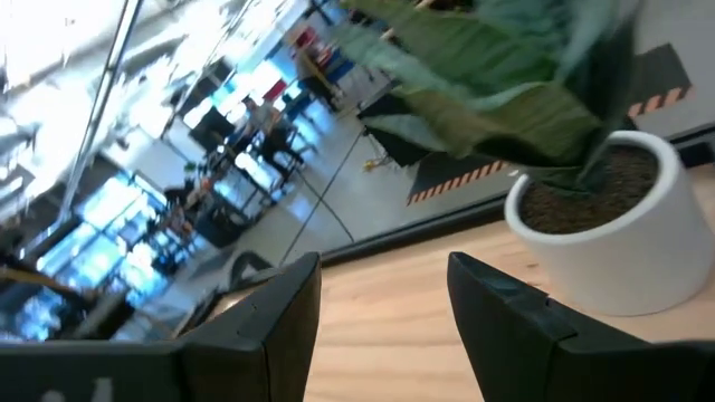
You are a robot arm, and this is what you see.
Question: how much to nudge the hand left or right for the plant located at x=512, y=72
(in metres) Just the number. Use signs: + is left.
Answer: -0.063

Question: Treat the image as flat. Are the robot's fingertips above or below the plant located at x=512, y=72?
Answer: below

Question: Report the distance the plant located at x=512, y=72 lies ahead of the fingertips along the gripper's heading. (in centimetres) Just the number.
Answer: 8.3

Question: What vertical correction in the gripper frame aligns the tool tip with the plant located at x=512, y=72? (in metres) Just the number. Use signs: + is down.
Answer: -0.053

